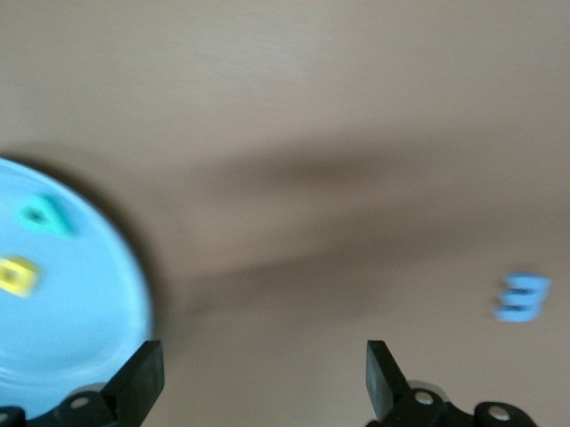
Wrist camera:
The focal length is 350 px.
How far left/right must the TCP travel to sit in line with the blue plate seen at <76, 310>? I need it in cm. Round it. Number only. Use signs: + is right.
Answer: -14
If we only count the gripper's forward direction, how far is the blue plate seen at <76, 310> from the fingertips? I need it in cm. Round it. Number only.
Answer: 8
